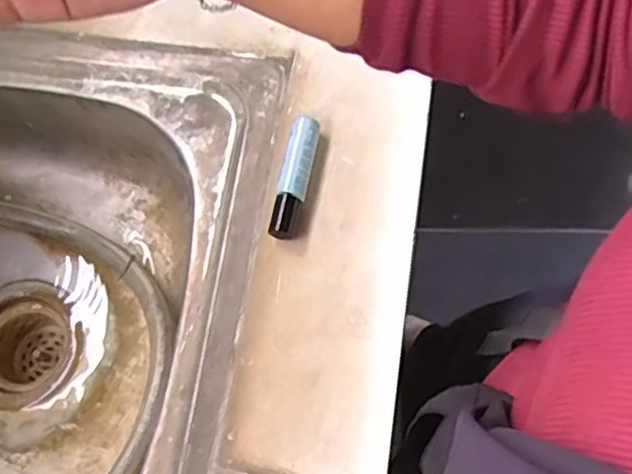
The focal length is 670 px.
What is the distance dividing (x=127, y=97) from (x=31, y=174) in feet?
0.493

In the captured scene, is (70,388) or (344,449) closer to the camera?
(344,449)

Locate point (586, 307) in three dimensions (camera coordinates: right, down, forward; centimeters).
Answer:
(8.9, 2.3, 22.3)

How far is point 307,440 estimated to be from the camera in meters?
0.414

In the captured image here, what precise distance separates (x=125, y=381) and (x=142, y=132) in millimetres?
200

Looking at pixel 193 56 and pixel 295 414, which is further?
pixel 193 56

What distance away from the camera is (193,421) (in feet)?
1.386

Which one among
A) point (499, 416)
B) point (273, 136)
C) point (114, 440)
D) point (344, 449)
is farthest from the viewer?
point (114, 440)

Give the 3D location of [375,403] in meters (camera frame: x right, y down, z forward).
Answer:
(0.037, 0.104, 0.421)

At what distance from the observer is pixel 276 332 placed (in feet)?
1.429

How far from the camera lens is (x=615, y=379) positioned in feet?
0.644

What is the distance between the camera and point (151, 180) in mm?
582

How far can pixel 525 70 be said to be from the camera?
312 millimetres

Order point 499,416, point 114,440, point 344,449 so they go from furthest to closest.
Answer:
point 114,440
point 344,449
point 499,416

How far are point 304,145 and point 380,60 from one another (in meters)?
0.140

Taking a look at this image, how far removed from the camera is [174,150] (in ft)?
1.634

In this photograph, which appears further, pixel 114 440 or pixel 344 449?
pixel 114 440

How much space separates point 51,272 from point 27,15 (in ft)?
1.113

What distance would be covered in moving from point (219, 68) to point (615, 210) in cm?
93.5

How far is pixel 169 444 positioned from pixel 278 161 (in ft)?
0.656

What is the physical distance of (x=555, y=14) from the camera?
0.294m

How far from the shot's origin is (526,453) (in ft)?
0.660

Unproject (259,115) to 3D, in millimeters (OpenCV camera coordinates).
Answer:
(-40, -87, 481)
